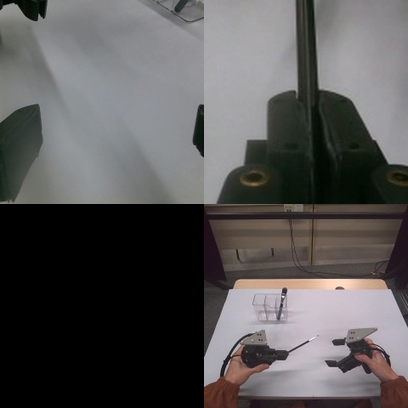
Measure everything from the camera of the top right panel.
How much more remote from the camera is the surface at 377,56 than the surface at 239,139 (centimeters)? Tell me briefly.
About 8.1 centimetres.
How far does the surface at 380,81 lie from the point of view of this shot (centimeters)? Tell me briefly.
I'd estimate 26.4 centimetres.
As seen in the photo, which lies farther from the camera: the surface at 393,0 or the surface at 365,188? Tell me briefly.
My answer is the surface at 393,0.
camera to the surface at 365,99 distance pls
In centimeters, please. Tell me briefly.
Its depth is about 24.9 centimetres.
Say the depth of the surface at 282,129. In centimeters, please. Tell me briefly.
The surface at 282,129 sits about 8.9 centimetres away.
I want to know how far the surface at 365,188 is from the surface at 365,99. In centimeters, please. Tell me briefly.
~17.5 centimetres
